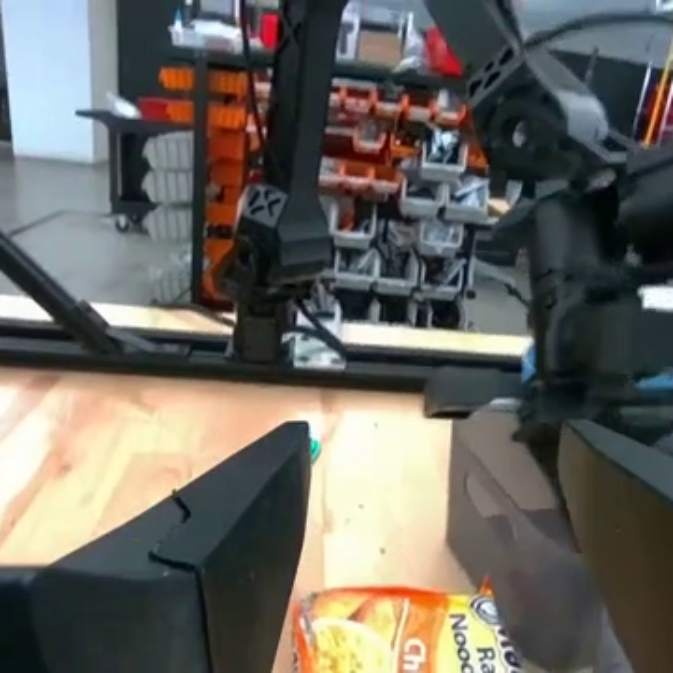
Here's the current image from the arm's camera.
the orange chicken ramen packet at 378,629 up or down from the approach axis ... down
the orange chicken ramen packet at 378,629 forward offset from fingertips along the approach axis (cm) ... 11.4
